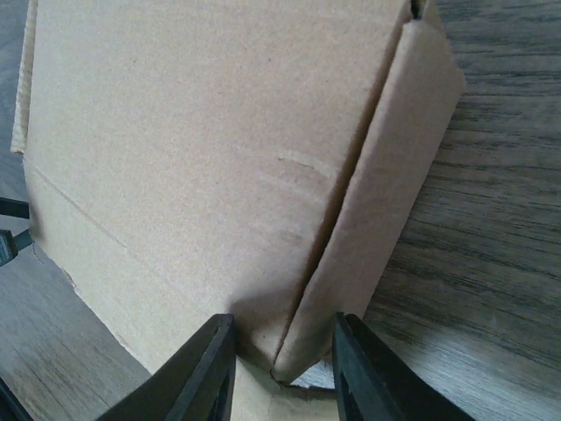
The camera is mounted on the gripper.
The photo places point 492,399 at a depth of 10.5 cm.
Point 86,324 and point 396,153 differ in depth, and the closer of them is point 396,153.
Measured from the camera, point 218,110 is 9.1 cm away.
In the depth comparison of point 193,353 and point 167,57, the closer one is point 193,353.
